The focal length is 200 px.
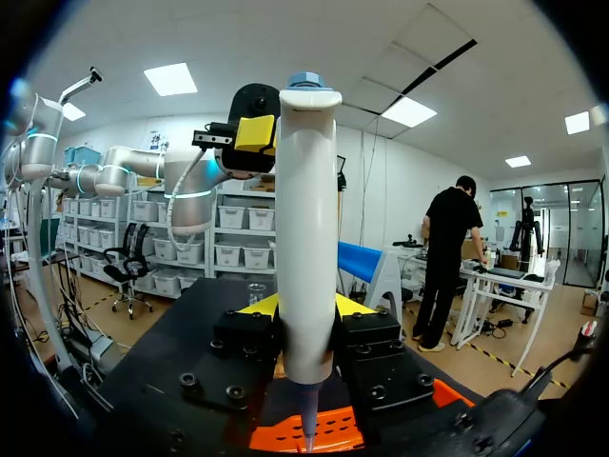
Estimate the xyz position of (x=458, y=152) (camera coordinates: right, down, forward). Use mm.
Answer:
(2975, -1388, 2992)

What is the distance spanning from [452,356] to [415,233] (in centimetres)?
241.7

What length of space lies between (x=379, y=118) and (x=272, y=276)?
2632 mm

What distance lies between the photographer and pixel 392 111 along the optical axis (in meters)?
2.236

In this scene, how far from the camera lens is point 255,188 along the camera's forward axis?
2125 millimetres

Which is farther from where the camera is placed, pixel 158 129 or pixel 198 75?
pixel 158 129

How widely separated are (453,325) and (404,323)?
0.629 metres

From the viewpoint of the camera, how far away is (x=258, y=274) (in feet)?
7.737

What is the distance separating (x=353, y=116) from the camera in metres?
2.563

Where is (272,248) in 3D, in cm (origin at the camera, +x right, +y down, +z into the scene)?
(-38.4, 28.0, 211.8)

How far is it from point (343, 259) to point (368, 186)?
2714mm

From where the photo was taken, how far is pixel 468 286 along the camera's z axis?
1270 mm

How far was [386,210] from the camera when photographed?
307.4cm

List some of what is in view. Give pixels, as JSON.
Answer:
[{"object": "white pipette", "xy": [306, 239]}]

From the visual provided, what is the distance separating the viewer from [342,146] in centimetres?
289.1

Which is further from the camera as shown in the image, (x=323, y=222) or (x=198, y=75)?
(x=198, y=75)

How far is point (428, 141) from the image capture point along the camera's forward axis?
2889mm

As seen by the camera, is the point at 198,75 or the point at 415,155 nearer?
the point at 198,75
